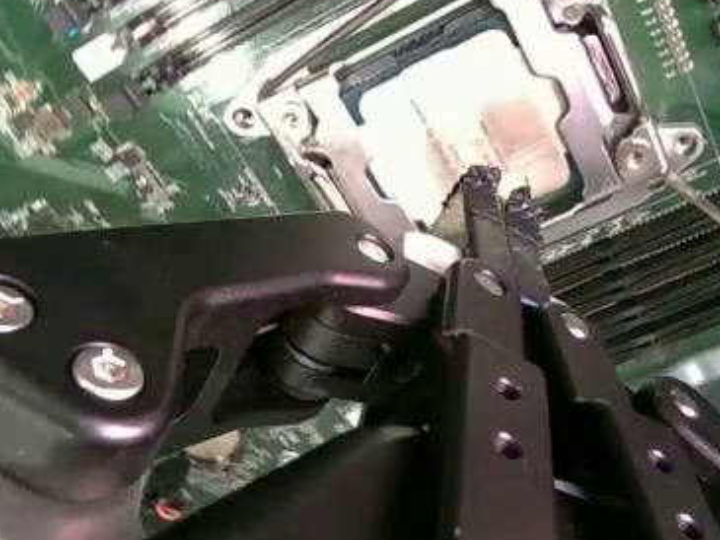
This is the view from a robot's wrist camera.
- Check: point (210,420) nearer than 5.2 centimetres to camera?
- no
- Is point (505,180) or is point (537,525) the farther one from the camera?
- point (505,180)
- Estimate the camera's range to point (632,107).
- 18.3 centimetres
- dist point (644,156) to the cpu cover at (584,32)?
- 3.3 centimetres
- need distance point (632,107) to point (210,420)
- 13.1 centimetres
- Can you tell how far the cpu cover at (584,32) is from the camera?
- 17.5 centimetres
- Between point (604,373) and point (324,202), how much farther out is the latter?
- 8.9 centimetres
